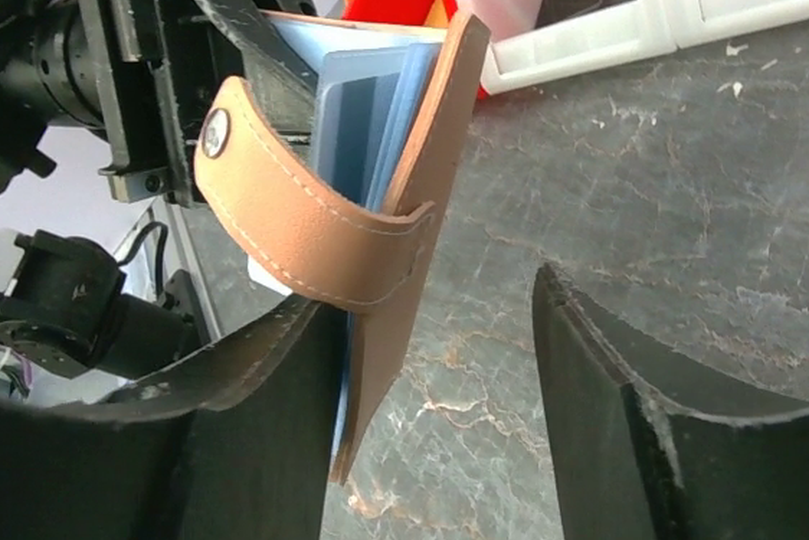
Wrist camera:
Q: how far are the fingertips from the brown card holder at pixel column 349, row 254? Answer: ~0.046 metres
